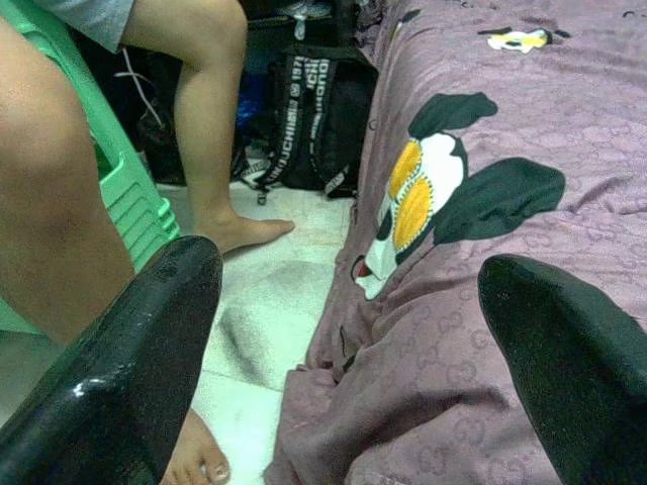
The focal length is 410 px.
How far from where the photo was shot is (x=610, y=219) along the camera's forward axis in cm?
25.7

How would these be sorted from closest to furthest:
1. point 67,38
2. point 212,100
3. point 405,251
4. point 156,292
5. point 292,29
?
1. point 156,292
2. point 405,251
3. point 67,38
4. point 212,100
5. point 292,29

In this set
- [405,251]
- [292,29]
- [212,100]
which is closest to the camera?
[405,251]

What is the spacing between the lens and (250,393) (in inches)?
27.01

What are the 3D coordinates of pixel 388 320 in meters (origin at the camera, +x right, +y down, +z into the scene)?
(0.048, 0.060, 0.316)

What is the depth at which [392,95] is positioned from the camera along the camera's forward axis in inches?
25.73

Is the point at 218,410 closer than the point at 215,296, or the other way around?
the point at 215,296

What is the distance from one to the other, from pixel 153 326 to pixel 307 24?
3.618ft

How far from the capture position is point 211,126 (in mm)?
756

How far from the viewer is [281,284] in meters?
0.865

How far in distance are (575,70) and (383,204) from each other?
281 mm

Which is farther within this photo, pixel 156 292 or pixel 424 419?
pixel 424 419

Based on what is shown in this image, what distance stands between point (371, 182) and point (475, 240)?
1.310 feet

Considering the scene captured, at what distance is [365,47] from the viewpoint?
3.803 feet

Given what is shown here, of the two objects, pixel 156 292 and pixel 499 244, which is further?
pixel 499 244

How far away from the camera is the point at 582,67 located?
48.2 cm

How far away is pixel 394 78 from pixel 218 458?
65.0 centimetres

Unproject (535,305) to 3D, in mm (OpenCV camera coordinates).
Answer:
(41, 12, 81)

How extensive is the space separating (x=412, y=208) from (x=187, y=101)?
1.721 feet

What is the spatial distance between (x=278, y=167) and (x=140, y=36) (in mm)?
489

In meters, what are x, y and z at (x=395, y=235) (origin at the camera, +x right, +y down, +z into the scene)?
(0.070, -0.006, 0.412)

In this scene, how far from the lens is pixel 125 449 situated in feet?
0.197

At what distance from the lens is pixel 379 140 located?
26.49 inches
